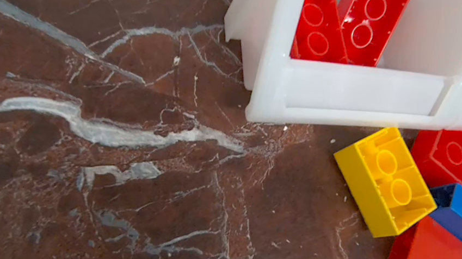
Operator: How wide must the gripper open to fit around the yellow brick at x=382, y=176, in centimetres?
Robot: 3.8 cm.
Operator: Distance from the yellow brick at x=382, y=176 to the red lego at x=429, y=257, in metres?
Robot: 0.049 m.
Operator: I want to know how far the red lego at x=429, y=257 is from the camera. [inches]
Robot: 7.8 in.
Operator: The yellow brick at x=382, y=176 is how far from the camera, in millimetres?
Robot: 194 mm.
